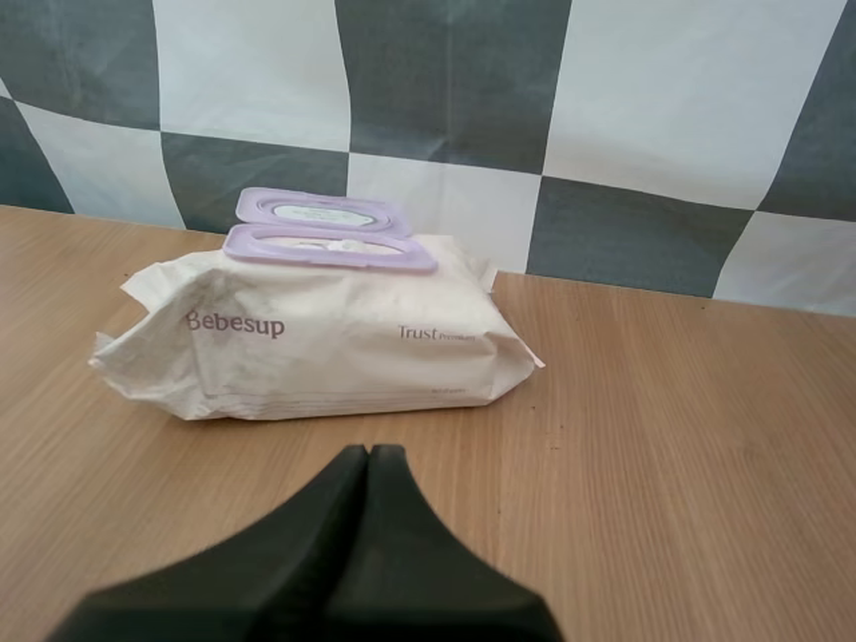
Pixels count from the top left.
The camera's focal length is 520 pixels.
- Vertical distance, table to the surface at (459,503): 0.0 centimetres
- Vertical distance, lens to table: 21.6 centimetres
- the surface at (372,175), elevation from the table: 6.4 centimetres
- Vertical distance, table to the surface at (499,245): 1.9 centimetres
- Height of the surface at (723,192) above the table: 9.1 centimetres
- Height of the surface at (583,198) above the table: 6.8 centimetres
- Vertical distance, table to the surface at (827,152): 12.8 centimetres
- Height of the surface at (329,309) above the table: 7.0 centimetres
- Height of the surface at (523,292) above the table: 0.0 centimetres
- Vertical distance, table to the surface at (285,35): 16.1 centimetres
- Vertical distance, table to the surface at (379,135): 9.5 centimetres
